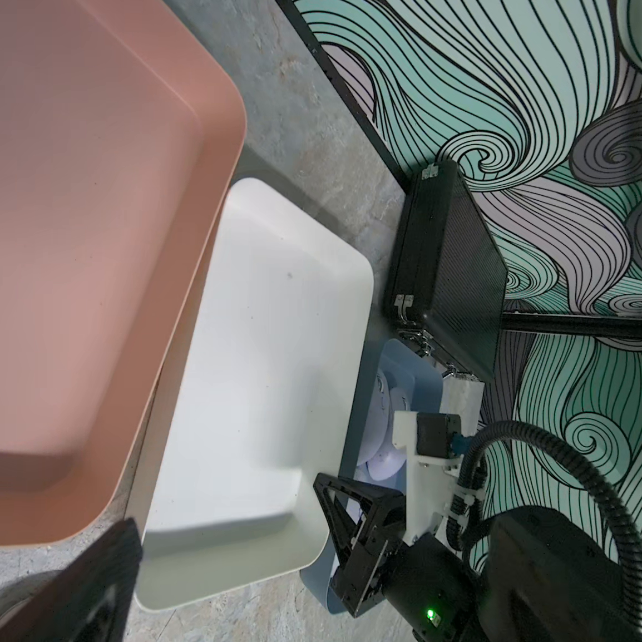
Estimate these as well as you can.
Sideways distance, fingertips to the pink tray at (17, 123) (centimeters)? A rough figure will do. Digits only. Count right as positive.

-15

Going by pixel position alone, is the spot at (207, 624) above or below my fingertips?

below

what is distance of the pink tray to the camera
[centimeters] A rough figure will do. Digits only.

19

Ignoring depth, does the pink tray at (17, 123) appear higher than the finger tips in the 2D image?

yes

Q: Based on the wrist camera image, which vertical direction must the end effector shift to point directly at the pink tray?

up

